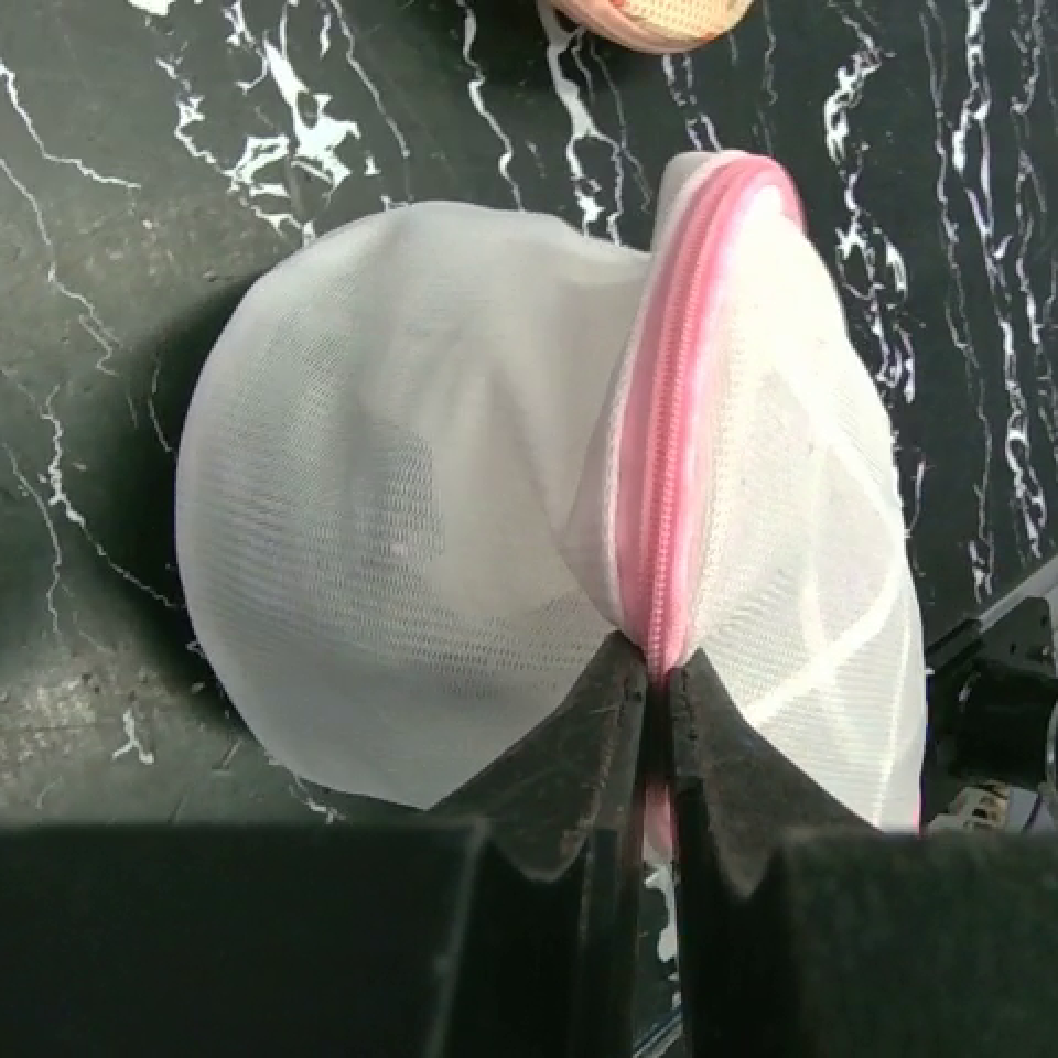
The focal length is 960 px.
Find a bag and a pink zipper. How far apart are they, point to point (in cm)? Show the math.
Bag: pixel (534, 441), depth ≈ 15.5 cm
Pink zipper: pixel (664, 463), depth ≈ 12.4 cm
Gap in the image plane ≈ 2.2 cm
Depth gap = 15.5 - 12.4 = 3.1 cm
Distance = sqrt(gap in the image plane^2 + depth gap^2) = sqrt(2.2^2 + 3.1^2) = 3.8 cm
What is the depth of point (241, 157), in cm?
25.8
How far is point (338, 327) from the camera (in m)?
0.20
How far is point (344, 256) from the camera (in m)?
0.21
